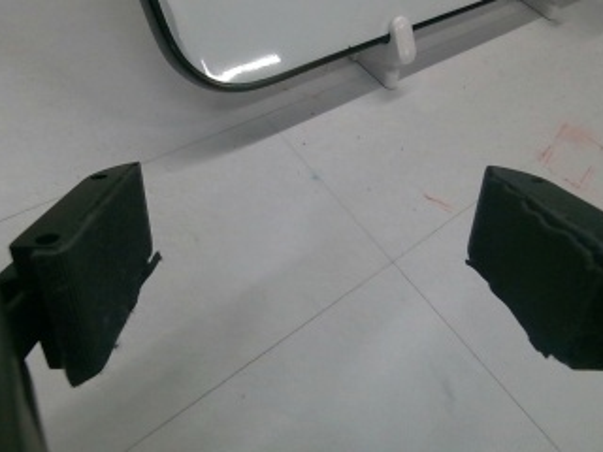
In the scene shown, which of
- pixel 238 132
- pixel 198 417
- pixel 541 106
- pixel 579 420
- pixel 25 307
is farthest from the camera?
pixel 541 106

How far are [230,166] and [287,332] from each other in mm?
77

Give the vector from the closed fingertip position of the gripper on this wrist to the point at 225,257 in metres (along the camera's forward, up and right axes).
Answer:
(0.048, -0.016, -0.030)

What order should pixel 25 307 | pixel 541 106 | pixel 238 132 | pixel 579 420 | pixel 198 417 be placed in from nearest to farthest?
pixel 25 307 → pixel 198 417 → pixel 579 420 → pixel 238 132 → pixel 541 106

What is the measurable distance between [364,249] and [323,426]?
2.75 inches

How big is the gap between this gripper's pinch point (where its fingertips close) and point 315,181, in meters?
0.078

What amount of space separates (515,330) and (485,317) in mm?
12

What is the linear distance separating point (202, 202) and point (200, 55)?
0.187 feet

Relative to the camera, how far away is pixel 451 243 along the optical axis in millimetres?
180

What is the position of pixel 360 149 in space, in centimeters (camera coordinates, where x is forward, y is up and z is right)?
(20.0, 3.7, 2.9)

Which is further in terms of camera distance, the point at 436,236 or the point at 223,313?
the point at 436,236

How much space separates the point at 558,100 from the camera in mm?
253

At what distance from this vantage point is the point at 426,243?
178 mm

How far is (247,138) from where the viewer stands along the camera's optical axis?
0.624 ft

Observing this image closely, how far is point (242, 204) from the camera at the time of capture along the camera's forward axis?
170 mm

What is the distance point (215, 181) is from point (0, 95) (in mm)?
105

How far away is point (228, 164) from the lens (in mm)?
180

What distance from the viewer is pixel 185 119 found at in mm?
189

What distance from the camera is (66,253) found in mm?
64

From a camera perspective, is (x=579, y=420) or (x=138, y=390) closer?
(x=138, y=390)

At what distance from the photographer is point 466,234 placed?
18.5 centimetres

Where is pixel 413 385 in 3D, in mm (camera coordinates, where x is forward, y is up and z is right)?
(144, -56, 39)

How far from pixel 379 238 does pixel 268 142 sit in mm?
68

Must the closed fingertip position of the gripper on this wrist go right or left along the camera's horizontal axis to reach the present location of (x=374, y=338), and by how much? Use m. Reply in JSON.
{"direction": "right", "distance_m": 0.026}

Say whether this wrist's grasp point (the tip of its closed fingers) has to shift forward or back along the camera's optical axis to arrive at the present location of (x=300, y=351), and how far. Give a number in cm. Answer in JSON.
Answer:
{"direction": "forward", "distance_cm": 3.5}

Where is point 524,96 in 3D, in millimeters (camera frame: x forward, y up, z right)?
(249, 78, 134)

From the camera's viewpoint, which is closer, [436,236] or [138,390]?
[138,390]
